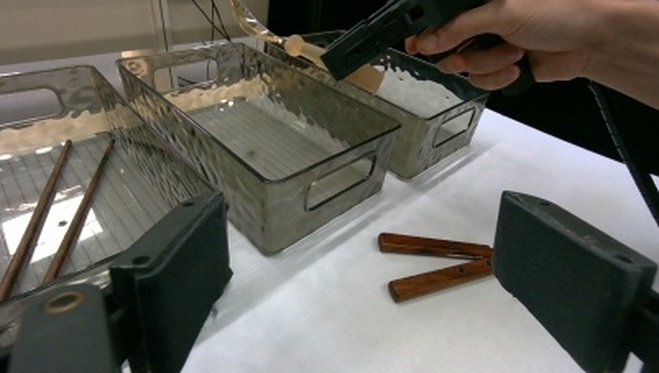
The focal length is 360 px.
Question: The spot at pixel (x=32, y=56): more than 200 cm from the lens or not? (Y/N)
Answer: N.

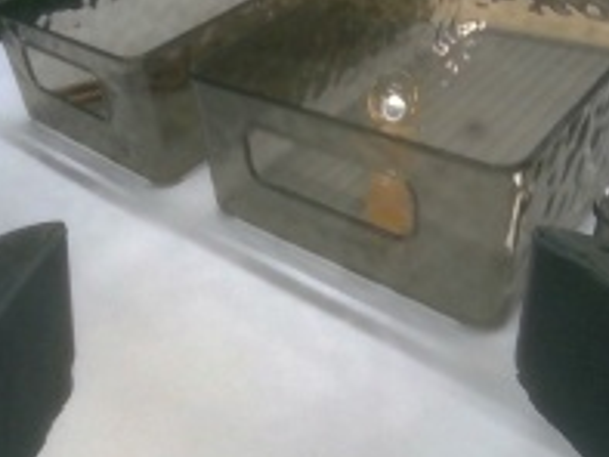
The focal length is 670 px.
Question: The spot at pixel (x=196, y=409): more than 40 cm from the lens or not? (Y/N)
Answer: N.

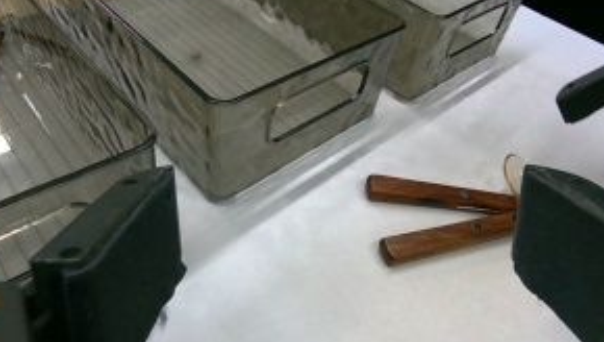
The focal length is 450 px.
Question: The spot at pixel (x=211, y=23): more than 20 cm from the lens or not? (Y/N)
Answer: Y.

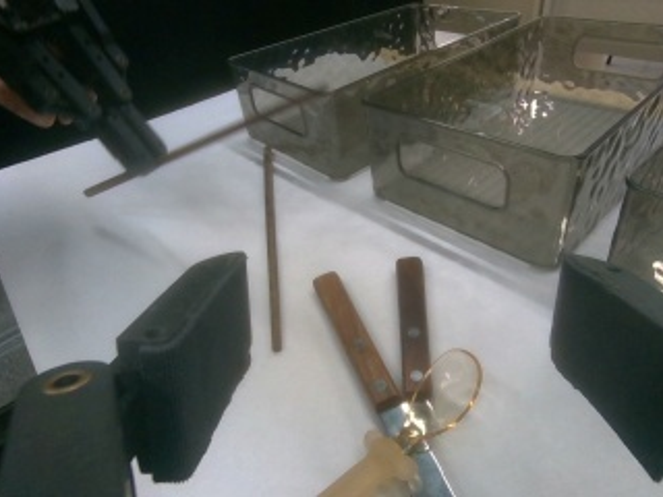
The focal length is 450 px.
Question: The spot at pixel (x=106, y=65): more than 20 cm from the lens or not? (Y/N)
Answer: Y.

